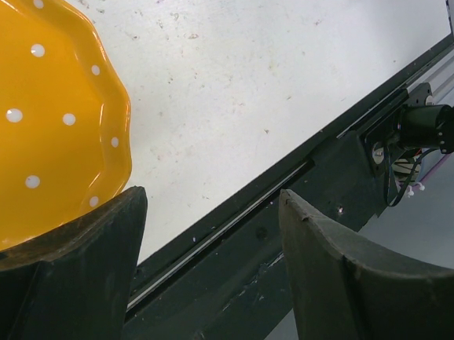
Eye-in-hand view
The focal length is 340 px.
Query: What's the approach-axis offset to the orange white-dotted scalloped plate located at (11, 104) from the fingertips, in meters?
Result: Roughly 0.063 m ahead of the tips.
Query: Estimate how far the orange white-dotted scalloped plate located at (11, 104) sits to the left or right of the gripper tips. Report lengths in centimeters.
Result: It's 11.9 cm left.
